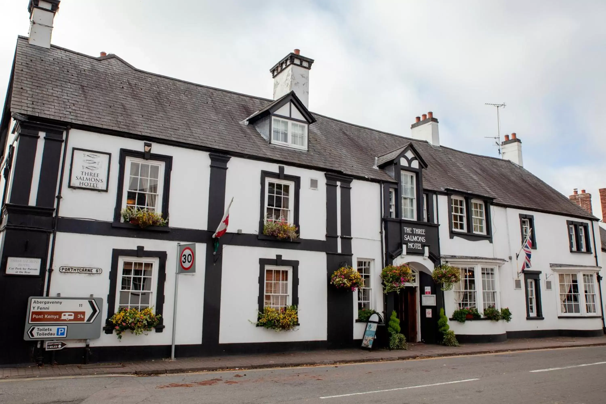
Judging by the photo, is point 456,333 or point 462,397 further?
point 456,333

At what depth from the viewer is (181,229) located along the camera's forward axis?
576 inches

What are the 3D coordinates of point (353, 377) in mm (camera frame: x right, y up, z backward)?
(1178, -4085, -11461)

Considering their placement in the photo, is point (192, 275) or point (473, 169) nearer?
point (192, 275)

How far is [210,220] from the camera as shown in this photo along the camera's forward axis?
15.2 meters

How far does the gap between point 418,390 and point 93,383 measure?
663cm

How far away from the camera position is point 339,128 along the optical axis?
22.7 metres

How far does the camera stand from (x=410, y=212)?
20000mm

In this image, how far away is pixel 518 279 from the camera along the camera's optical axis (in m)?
22.9

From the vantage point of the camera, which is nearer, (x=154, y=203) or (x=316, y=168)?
(x=154, y=203)

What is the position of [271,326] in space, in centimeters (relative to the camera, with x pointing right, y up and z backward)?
(-97, -389, -1534)

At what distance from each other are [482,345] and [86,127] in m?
16.3

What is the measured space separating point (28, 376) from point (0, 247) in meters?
3.72

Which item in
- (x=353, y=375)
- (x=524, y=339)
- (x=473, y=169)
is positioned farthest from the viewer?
(x=473, y=169)

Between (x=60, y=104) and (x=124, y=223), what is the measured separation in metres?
3.91

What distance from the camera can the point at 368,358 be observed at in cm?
1491

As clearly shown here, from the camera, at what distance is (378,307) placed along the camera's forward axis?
59.0 feet

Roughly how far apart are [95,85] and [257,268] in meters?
7.87

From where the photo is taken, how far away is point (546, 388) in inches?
394

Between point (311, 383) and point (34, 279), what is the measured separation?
7.37 meters

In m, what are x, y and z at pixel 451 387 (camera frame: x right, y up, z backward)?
(3.06, -3.81, -10.11)

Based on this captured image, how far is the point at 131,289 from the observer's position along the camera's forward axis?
13.7m

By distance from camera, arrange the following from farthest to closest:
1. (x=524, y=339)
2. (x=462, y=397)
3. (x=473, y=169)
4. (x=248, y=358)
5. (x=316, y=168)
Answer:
(x=473, y=169) → (x=524, y=339) → (x=316, y=168) → (x=248, y=358) → (x=462, y=397)
